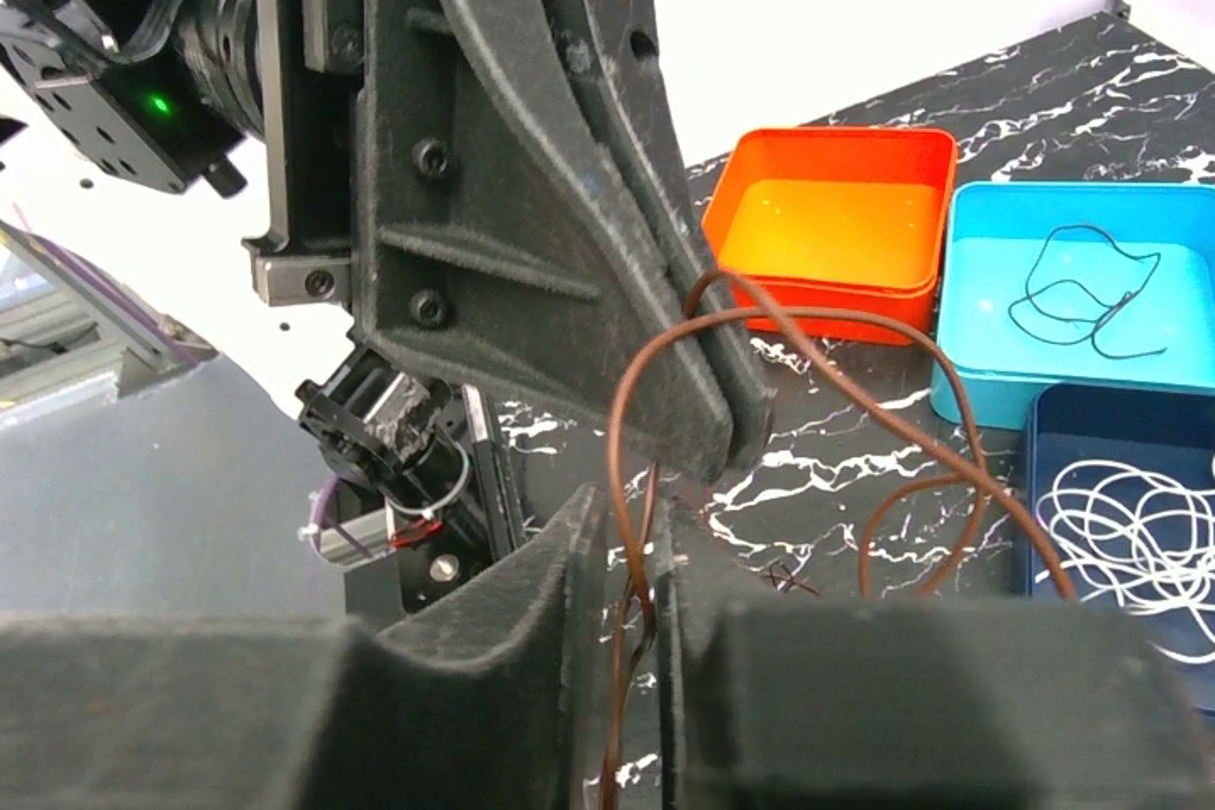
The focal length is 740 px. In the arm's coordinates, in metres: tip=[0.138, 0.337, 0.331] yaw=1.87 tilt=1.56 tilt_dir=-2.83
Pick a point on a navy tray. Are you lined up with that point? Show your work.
Navy tray: pixel (1151, 429)
Where the gripper would land, going straight down: (626, 497)
Gap right in the picture ≈ 0.254 m
Gap up in the picture ≈ 0.192 m
Picture right, in the arm's axes = (cos(yaw), sin(yaw)) = (cos(1.87), sin(1.87)) = (-0.295, 0.956)
Picture up, in the arm's axes = (-sin(yaw), cos(yaw)) = (-0.956, -0.295)
Move = gap right · picture right + gap up · picture up = 0.254 · (-0.295, 0.956) + 0.192 · (-0.956, -0.295) = (-0.258, 0.186) m
Target = tip + move = (0.138, 0.337) + (-0.258, 0.186) = (-0.120, 0.523) m
Distance to move = √((-0.258)² + 0.186²) = 0.318 m
Lined up (within 0.02 m)? 0.318 ≥ 0.02, so no
